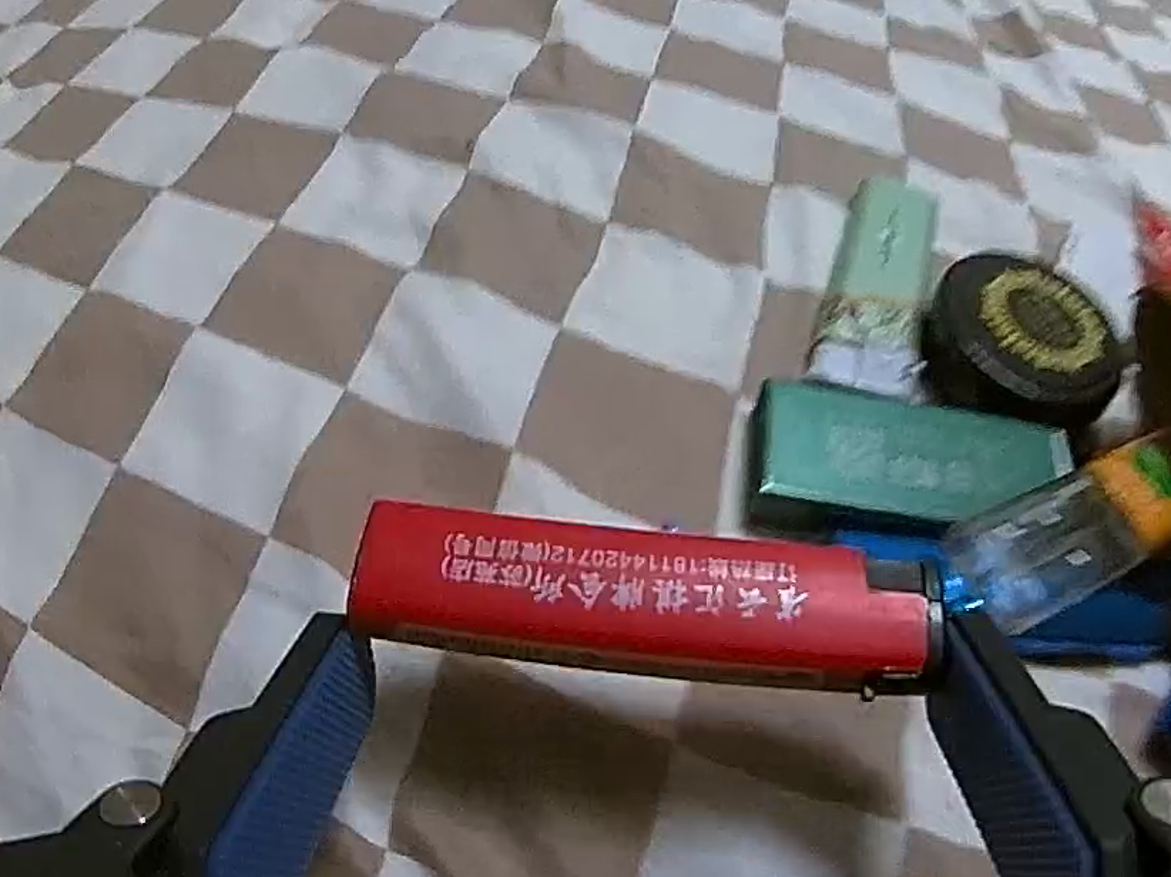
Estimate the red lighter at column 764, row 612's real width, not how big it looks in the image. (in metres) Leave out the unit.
0.018
